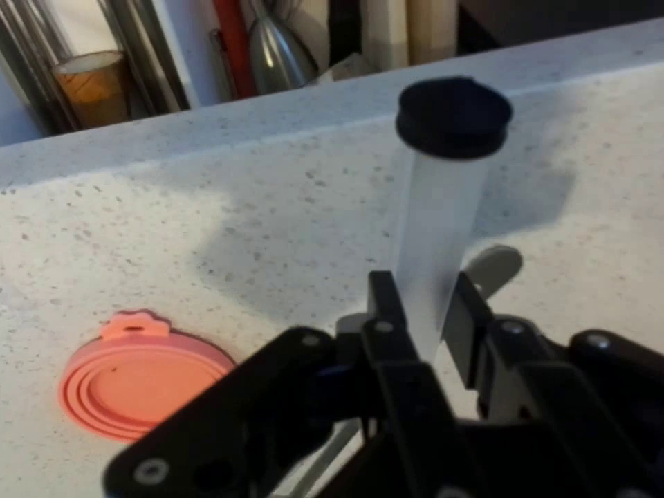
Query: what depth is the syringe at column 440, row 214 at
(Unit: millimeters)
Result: About 136 millimeters.
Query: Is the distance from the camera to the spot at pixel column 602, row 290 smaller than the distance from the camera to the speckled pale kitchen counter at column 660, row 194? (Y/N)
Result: N
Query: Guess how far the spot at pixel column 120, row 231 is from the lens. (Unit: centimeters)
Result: 20.6 centimeters, roughly.
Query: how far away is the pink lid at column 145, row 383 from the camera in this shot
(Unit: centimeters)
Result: The depth is 26.7 centimeters.
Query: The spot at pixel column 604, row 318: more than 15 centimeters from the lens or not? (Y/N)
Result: Y
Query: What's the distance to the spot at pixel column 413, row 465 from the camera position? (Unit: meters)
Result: The depth is 0.074 meters.
